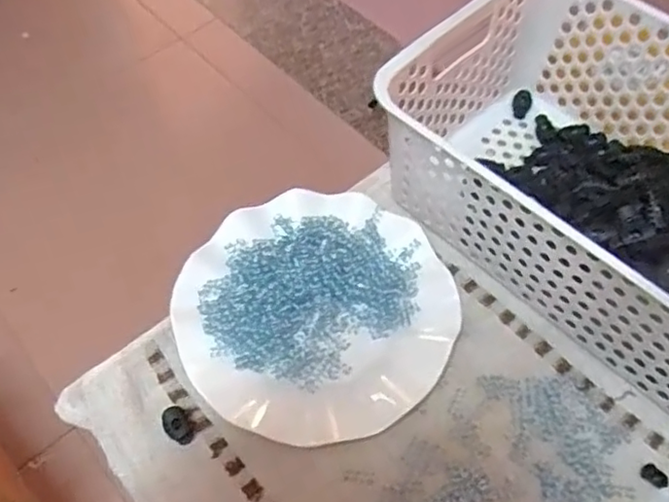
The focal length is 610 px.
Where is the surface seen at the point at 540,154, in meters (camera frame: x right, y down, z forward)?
(0.168, -0.079, 0.499)

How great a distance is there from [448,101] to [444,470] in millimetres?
276

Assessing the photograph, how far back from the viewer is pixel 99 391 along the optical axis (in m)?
0.40

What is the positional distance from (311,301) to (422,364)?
0.278ft

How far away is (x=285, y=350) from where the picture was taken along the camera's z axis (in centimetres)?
40.9

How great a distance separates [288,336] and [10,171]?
1.58m

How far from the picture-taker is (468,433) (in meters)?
0.39

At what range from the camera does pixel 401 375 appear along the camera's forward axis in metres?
0.39

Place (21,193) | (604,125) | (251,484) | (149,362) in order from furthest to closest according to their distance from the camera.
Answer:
(21,193) > (604,125) > (149,362) > (251,484)

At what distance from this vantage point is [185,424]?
38.4cm

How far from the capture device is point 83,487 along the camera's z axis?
0.89 meters

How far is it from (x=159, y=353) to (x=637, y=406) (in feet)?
1.04

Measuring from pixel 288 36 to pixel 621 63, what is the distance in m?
0.98

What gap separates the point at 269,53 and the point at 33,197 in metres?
0.88

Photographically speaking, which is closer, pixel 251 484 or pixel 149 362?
pixel 251 484

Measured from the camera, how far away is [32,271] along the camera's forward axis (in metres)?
1.79

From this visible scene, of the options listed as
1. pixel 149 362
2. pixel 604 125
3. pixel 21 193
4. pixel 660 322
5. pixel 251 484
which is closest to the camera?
pixel 660 322

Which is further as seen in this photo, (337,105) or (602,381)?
(337,105)

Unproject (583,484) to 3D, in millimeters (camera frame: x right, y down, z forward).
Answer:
(150, 140, 369)

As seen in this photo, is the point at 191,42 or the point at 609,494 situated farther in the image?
the point at 191,42

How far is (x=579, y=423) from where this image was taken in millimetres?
388

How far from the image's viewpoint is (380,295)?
425 mm

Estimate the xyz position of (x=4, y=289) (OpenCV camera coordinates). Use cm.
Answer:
(-95.0, 11.1, 175.9)
